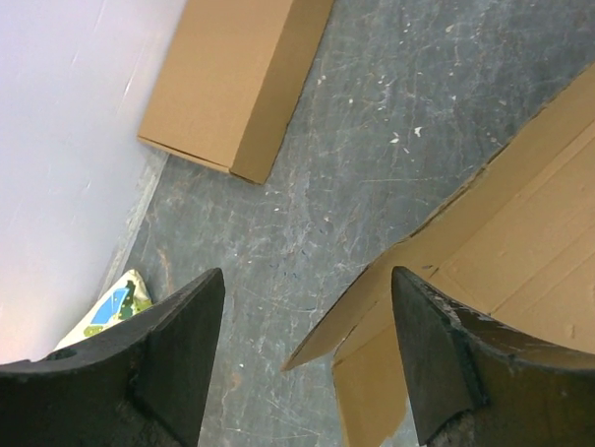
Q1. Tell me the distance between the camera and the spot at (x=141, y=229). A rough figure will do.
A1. 59 centimeters

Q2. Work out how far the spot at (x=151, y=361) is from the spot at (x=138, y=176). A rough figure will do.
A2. 53 centimeters

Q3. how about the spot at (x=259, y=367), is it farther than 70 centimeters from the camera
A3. no

